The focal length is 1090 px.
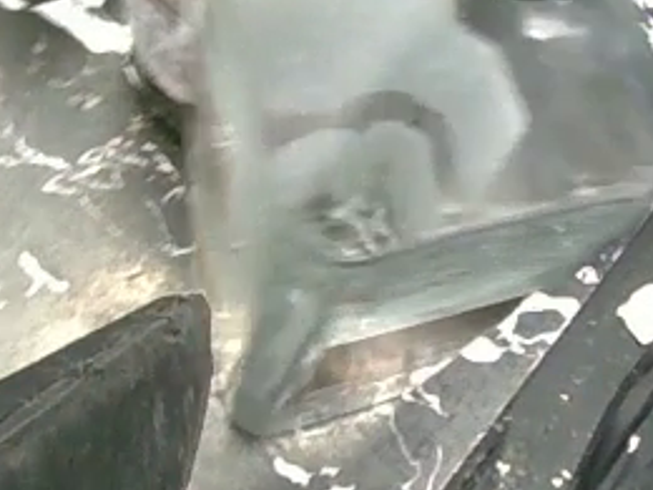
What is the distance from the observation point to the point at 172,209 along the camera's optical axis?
348mm

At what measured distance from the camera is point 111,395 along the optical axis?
0.13m

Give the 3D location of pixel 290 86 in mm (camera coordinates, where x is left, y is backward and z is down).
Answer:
(4, -152, -22)

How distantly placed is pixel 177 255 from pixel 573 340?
0.13 m

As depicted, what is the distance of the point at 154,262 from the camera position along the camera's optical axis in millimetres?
342

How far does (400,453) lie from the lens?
0.33 meters

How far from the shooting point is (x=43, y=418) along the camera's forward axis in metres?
0.11

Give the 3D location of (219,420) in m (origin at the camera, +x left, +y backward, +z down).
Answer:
(0.029, -0.331, 0.051)

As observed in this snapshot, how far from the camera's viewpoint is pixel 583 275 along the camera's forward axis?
0.36 meters

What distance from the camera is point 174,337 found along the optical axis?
0.477 feet

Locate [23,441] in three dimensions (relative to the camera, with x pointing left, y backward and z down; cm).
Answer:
(2.7, -10.7, 1.8)

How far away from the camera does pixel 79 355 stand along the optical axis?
0.13 meters

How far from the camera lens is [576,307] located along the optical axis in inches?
13.92
